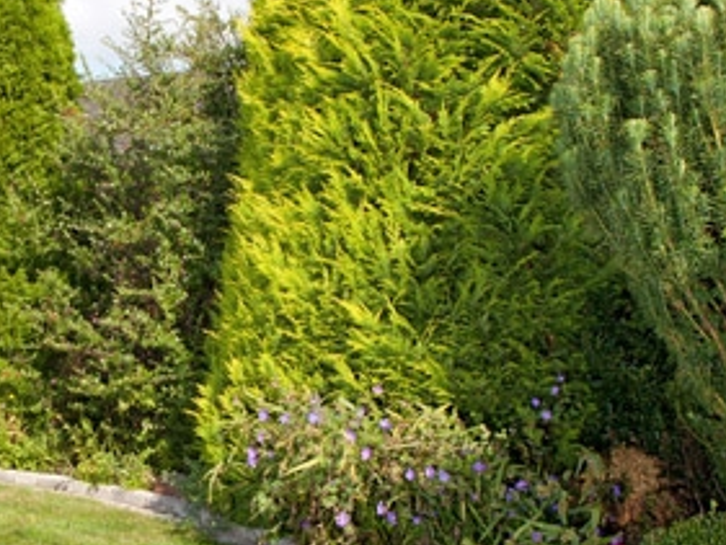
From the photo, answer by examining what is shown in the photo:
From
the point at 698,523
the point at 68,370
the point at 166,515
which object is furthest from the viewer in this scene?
the point at 68,370

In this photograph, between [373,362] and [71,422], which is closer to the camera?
[373,362]

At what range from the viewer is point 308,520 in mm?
5516

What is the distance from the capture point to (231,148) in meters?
7.94

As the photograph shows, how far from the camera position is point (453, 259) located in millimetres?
5613

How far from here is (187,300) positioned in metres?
8.01

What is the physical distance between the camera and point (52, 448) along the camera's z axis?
8.40 m

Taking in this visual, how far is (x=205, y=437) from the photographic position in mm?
6326

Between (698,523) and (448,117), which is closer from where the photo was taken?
(698,523)

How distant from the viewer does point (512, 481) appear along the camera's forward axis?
18.3ft

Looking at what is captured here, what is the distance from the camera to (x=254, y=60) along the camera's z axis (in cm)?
652

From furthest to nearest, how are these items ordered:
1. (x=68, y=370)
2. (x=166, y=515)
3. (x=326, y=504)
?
(x=68, y=370), (x=166, y=515), (x=326, y=504)

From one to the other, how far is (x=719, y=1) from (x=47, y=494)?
536 cm

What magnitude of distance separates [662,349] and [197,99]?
4.00 metres

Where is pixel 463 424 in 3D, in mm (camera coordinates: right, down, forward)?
(508, 774, 5736)

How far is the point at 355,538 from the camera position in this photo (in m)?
5.35

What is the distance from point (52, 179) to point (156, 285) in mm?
1472

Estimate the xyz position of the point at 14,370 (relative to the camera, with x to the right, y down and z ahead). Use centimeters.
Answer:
(-263, 74, 834)

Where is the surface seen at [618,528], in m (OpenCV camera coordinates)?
(1.18, 1.18, 5.25)

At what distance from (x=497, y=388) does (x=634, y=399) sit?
68cm

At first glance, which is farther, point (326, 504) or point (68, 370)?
point (68, 370)

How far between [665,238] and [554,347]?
4.76 ft

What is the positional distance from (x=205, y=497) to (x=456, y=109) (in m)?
2.84
